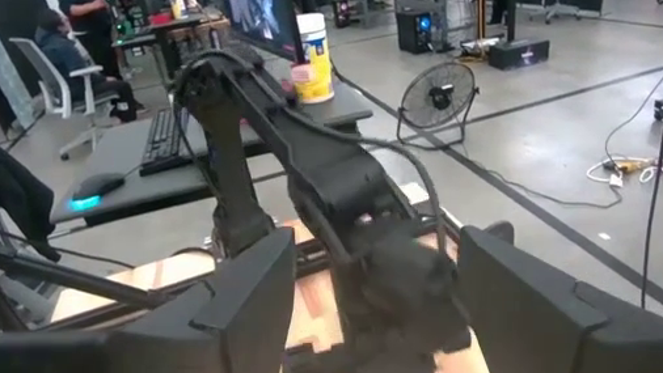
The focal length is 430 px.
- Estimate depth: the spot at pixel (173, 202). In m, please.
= 1.00
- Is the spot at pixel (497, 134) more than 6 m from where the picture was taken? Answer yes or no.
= no
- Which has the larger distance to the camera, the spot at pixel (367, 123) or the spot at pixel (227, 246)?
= spot at pixel (367, 123)
